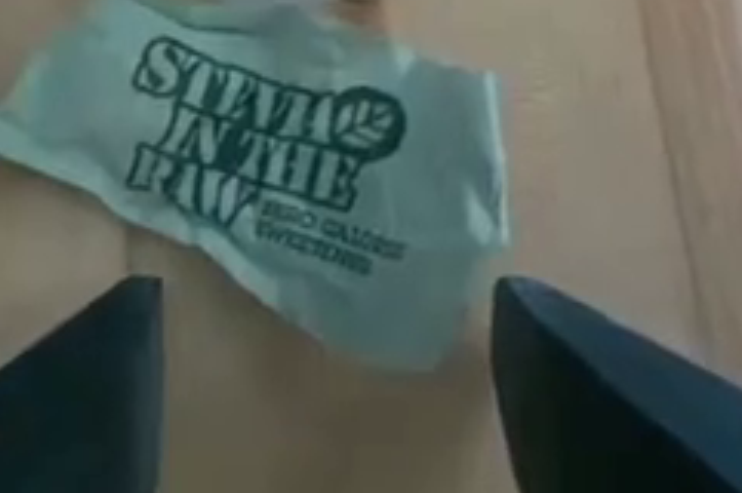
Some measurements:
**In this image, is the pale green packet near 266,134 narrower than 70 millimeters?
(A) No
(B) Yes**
(B) Yes

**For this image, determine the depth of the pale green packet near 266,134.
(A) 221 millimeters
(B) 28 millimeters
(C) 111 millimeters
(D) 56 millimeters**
(C) 111 millimeters

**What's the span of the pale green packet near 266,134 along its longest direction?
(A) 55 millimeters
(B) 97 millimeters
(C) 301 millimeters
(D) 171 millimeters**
(A) 55 millimeters

